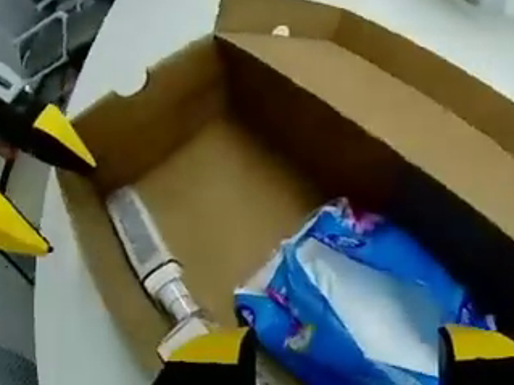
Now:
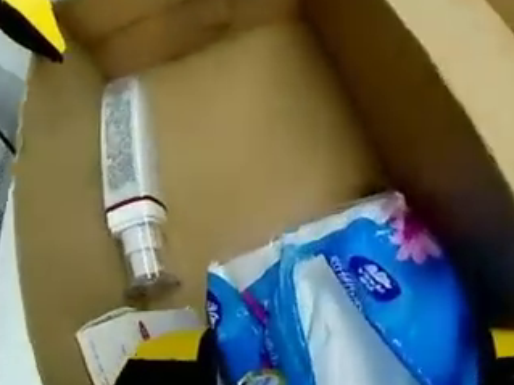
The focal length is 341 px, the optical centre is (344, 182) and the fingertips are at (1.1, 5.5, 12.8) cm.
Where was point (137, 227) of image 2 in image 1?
[170, 283]
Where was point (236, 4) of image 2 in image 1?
[187, 113]
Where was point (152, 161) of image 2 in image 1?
[164, 239]
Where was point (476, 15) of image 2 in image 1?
[352, 66]
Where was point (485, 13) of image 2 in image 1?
[358, 62]
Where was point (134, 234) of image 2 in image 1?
[169, 289]
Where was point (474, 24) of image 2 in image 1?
[353, 73]
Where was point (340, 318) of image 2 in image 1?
[336, 267]
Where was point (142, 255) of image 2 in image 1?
[180, 301]
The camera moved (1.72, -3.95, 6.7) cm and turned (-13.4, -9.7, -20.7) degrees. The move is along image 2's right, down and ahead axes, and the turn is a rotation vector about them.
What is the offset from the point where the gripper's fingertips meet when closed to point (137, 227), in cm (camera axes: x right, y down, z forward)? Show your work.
In image 1: (170, 283)
Lens distortion: significant, but it mostly cancels in the depth
Corrected for the turn = (170, 283) rotated by (13.4, 9.7, 20.7) degrees = (231, 147)
Parallax in x = 231 - 137 = 94 px
Pixels from centre = 231 - 344 = -113 px
Depth = (focal length × move right - pixels from centre × move ahead) / parallax = (341 × 1.72 - (-113) × 6.7) / 94 = (586.52 - (-757.1)) / 94 = 1343.62 / 94 = 14.3 cm
Right of the camera ≈ -10.1 cm
Down from the camera ≈ 2.2 cm
Offset = (right, down, depth) - fingertips = (-10.1, 2.2, 14.3) - (1.1, 5.5, 12.8) = (-11.2, -3.3, 1.5) cm
Between the fingers? no
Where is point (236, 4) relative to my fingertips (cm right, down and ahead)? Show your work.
In image 1: (187, 113)
Lens distortion: significant, but it mostly cancels in the depth
Corrected for the turn = (187, 113) rotated by (13.4, 9.7, 20.7) degrees = (290, -12)
Parallax in x = 290 - 236 = 54 px
Pixels from centre = 290 - 344 = -54 px
Depth = (focal length × move right - pixels from centre × move ahead) / parallax = (341 × 1.72 - (-54) × 6.7) / 54 = (586.52 - (-361.8)) / 54 = 948.32 / 54 = 17.6 cm
Right of the camera ≈ -6.5 cm
Down from the camera ≈ -10.7 cm
Offset = (right, down, depth) - fingertips = (-6.5, -10.7, 17.6) - (1.1, 5.5, 12.8) = (-7.6, -16.2, 4.8) cm
Between the fingers? no
